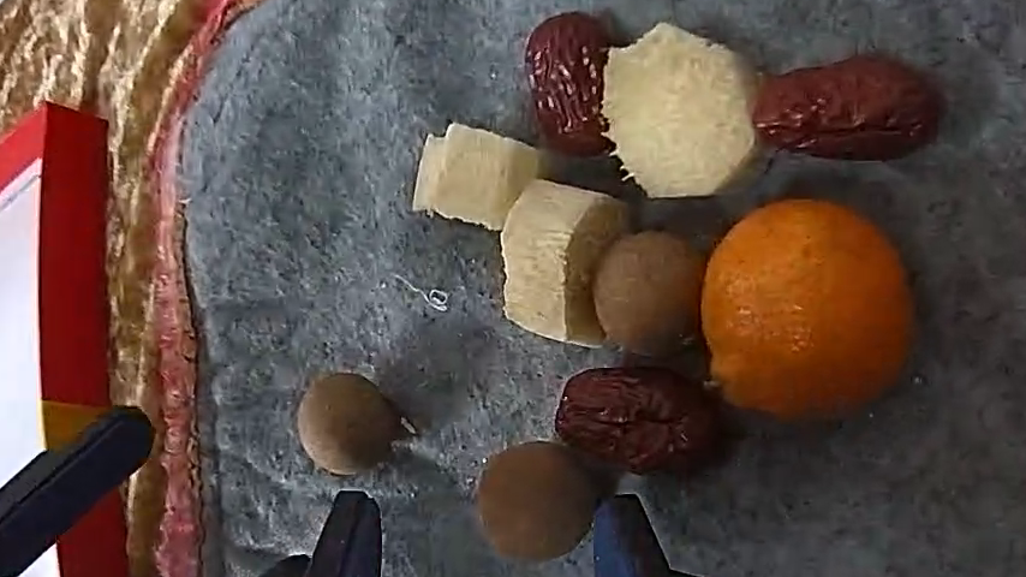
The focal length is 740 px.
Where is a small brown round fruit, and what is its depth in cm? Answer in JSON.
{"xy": [535, 492], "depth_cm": 13.4}
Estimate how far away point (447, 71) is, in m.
0.16
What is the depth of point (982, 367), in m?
0.10
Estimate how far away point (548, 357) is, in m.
0.15
